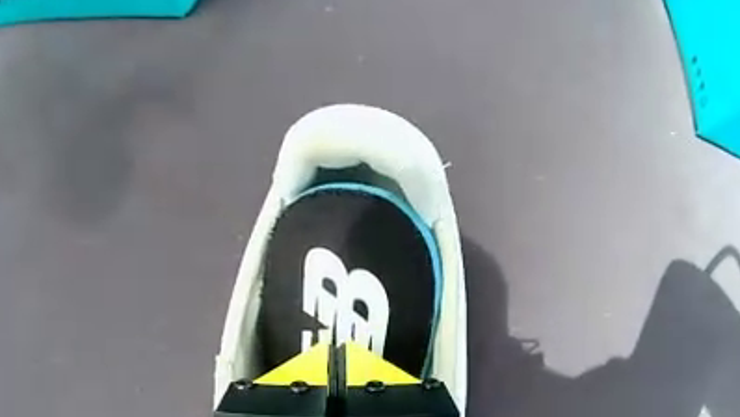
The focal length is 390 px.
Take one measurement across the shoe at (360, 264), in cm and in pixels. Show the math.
Physical span ≈ 7.0 cm
Edges: (244, 251), (464, 277)
Span in pixels = √((464 − 244)² + (277 − 251)²) = 222 px
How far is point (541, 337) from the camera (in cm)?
18.6
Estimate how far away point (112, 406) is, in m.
0.187
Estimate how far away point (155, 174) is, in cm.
22.5
